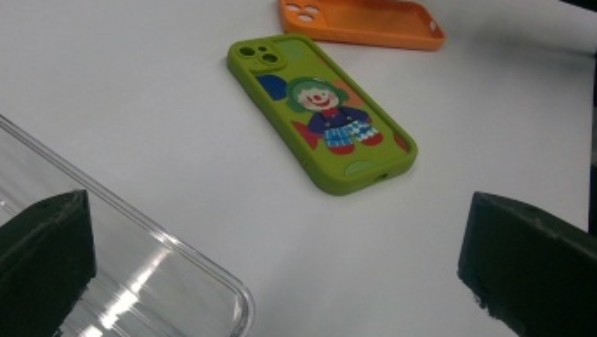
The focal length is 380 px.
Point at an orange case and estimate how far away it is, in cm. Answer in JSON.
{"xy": [323, 14], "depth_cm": 35.9}
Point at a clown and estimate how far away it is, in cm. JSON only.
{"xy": [339, 124], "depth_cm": 25.0}
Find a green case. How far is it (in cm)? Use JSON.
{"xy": [354, 148], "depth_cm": 23.7}
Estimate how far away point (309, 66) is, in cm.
28.9
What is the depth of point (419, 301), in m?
0.189
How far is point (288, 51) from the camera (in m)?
0.299
